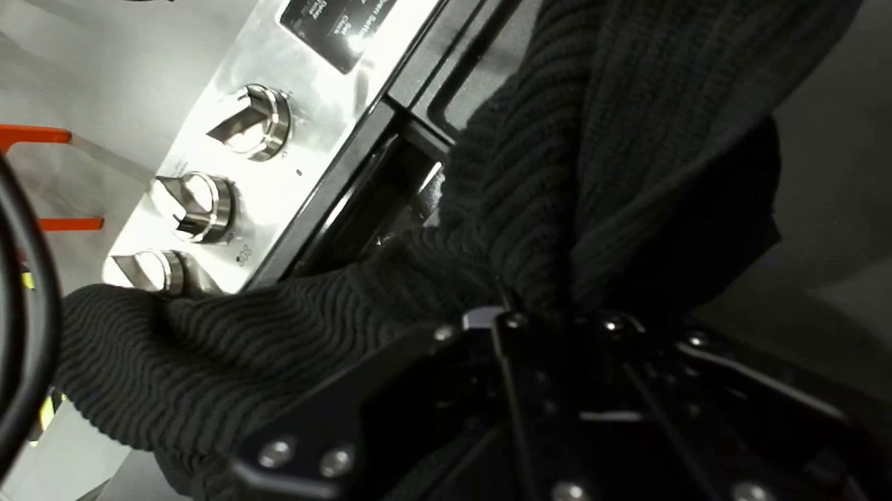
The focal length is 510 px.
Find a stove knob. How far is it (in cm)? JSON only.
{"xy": [193, 200], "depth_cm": 34.2}
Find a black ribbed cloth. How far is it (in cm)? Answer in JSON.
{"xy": [534, 234], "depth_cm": 14.4}
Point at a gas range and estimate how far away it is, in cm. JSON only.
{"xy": [298, 172], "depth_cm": 33.7}
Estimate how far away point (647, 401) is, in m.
0.09
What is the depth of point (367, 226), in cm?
35.2
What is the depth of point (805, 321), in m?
0.26
